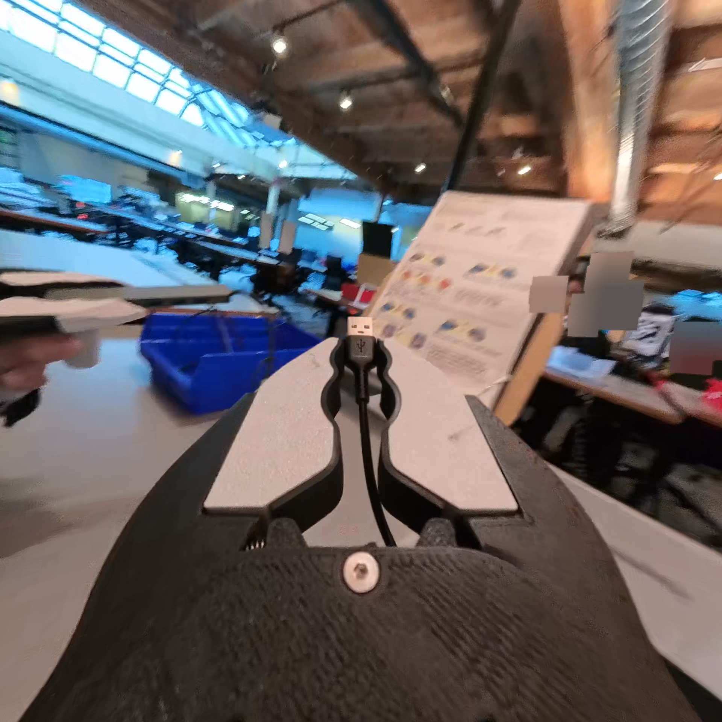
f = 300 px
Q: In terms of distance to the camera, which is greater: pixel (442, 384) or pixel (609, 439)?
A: Pixel (609, 439).
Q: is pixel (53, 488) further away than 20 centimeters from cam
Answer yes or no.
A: Yes.
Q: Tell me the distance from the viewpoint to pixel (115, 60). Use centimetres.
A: 464.0 centimeters.
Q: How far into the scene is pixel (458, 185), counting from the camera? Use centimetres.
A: 90.3 centimeters.
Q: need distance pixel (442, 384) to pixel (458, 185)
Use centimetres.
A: 99.8 centimeters.
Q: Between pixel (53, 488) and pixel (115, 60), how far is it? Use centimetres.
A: 729.6 centimeters.
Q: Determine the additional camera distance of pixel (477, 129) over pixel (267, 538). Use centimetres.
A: 79.9 centimeters.
